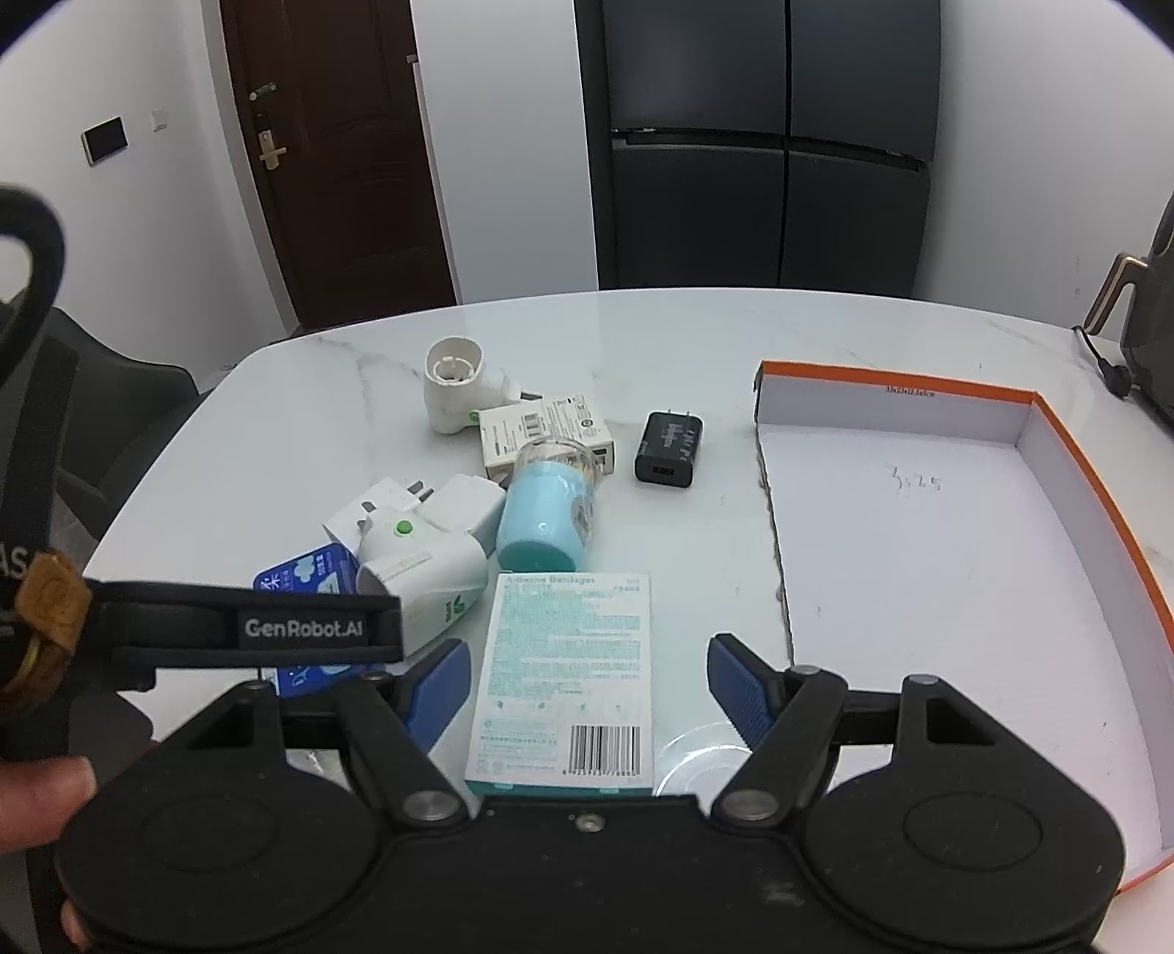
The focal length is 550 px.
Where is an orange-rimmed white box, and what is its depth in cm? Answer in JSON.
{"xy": [947, 531], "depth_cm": 27.8}
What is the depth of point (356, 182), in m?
1.696
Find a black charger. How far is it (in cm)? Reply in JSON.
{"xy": [670, 442], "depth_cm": 32.1}
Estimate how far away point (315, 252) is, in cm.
190.1
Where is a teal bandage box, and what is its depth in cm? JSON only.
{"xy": [564, 693], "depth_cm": 20.8}
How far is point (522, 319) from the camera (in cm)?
49.8
